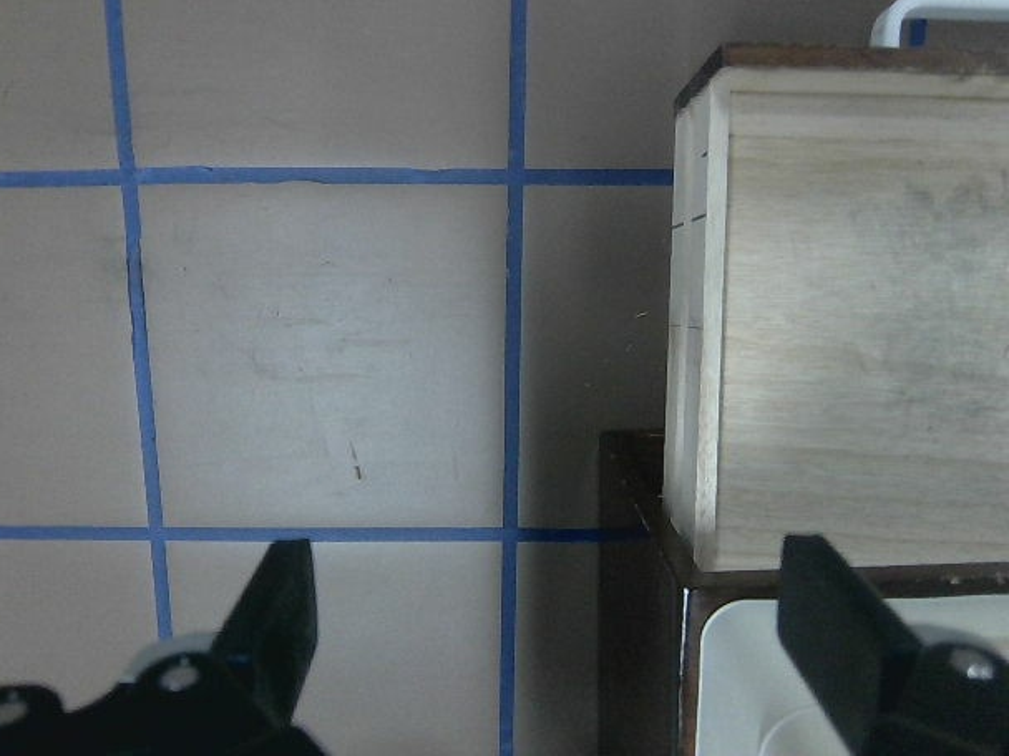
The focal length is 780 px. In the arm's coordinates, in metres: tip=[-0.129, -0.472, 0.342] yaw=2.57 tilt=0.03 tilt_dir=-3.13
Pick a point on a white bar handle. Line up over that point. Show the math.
White bar handle: pixel (948, 5)
Spot straight below the gripper: (509, 314)
Gap right in the image: about 0.190 m
Gap up in the image: about 0.152 m
Image right, in the arm's axes = (cos(yaw), sin(yaw)) = (cos(2.57), sin(2.57)) = (-0.841, 0.541)
Image up, in the arm's axes = (-sin(yaw), cos(yaw)) = (-0.541, -0.841)
Move = gap right * image right + gap up * image up = 0.190 * (-0.841, 0.541) + 0.152 * (-0.541, -0.841) = (-0.242, -0.025) m
Target = tip + move = (-0.129, -0.472) + (-0.242, -0.025) = (-0.371, -0.497) m
Length of the move = sqrt((-0.242)^2 + (-0.025)^2) = 0.243 m
Lined up already (within 0.02 m)? 0.243 >= 0.02, so no
